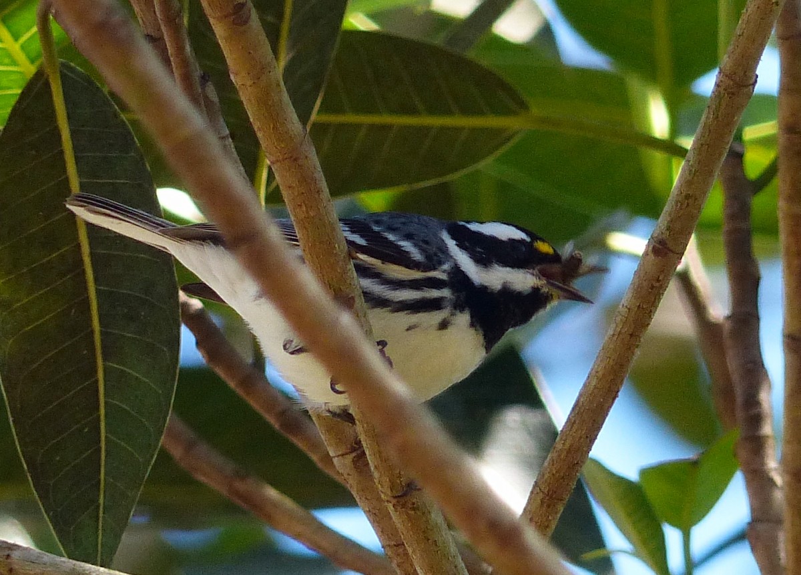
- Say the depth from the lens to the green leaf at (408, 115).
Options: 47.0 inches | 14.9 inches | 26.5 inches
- 14.9 inches
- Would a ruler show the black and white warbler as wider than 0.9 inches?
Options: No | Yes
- Yes
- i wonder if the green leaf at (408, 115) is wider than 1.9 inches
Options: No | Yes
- No
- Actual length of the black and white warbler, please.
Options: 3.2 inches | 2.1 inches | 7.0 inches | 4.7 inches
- 4.7 inches
